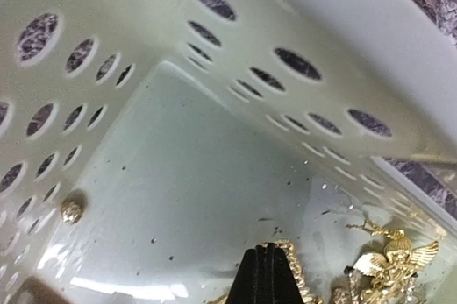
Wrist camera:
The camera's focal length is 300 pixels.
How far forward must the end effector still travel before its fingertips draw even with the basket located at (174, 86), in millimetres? 34 mm.
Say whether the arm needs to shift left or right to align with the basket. Left.
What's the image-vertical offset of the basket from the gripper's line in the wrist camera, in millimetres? Up by 50 mm.
